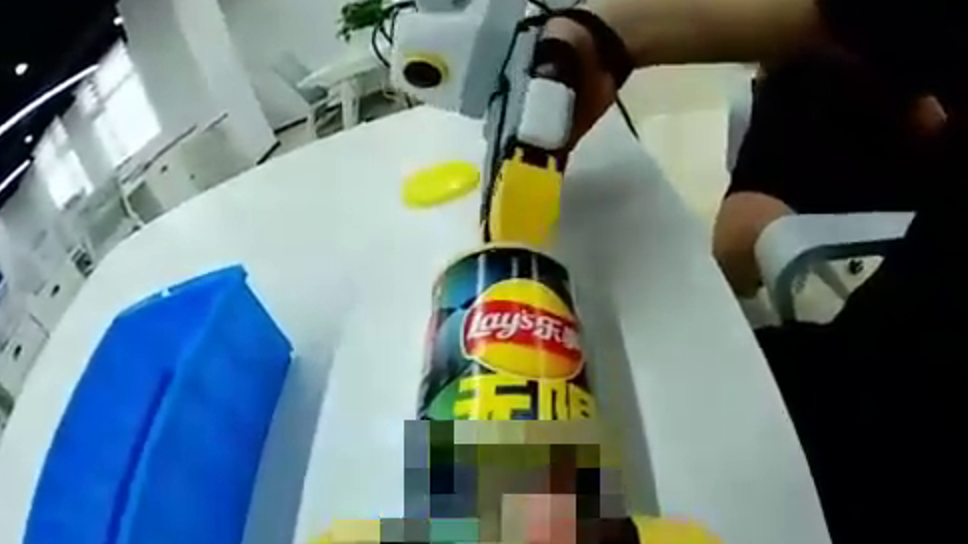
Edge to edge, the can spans 51 millimetres.
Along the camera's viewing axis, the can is 127 millimetres out.
